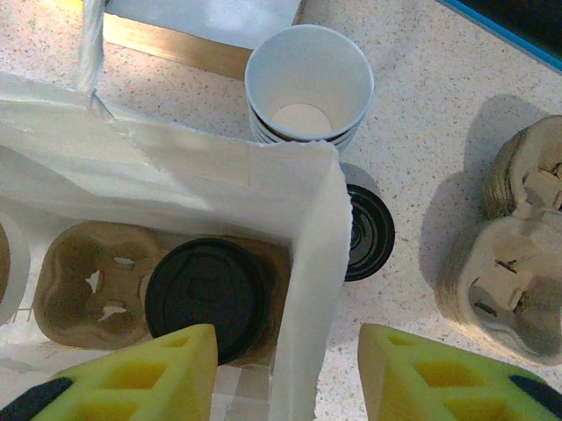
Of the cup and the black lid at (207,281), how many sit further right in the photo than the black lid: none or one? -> One.
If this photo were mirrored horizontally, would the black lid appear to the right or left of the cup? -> Right.
